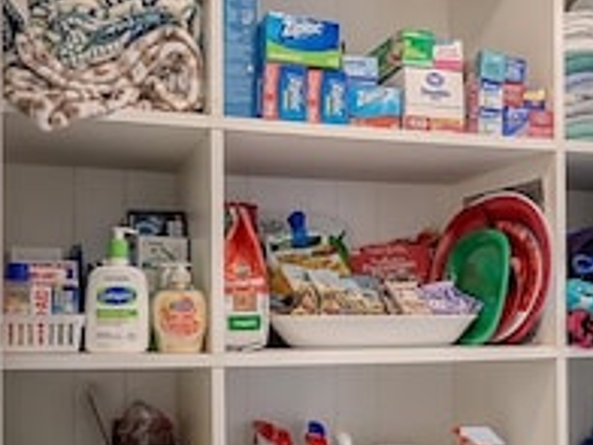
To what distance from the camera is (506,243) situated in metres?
1.43

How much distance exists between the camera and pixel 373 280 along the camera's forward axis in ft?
4.80

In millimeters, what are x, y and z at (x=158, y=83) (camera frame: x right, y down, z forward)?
(-205, -203, 1240)

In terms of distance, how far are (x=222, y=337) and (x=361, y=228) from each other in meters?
0.55

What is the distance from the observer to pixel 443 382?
1.67m

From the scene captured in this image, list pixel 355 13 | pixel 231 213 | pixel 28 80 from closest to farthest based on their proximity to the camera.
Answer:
pixel 28 80 → pixel 231 213 → pixel 355 13

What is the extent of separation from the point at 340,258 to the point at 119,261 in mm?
439

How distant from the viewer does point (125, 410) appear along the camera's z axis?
1472mm

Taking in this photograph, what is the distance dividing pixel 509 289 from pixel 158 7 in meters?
0.76

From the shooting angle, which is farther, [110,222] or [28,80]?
[110,222]

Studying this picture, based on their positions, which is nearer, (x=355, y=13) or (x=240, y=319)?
(x=240, y=319)

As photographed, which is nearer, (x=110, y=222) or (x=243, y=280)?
(x=243, y=280)

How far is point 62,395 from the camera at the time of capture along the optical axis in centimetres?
145

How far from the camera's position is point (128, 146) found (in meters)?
1.36

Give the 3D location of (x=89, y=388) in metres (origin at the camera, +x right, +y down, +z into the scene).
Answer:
(-0.39, 0.32, 1.47)

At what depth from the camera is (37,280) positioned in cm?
121

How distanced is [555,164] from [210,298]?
0.65 metres

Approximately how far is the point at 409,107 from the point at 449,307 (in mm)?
353

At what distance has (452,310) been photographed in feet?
4.50

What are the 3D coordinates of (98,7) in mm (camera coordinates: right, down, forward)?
(-297, -317, 1263)

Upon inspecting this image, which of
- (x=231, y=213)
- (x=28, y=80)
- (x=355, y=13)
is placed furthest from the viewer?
(x=355, y=13)

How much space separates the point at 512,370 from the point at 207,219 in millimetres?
655

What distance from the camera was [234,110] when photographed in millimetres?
1304
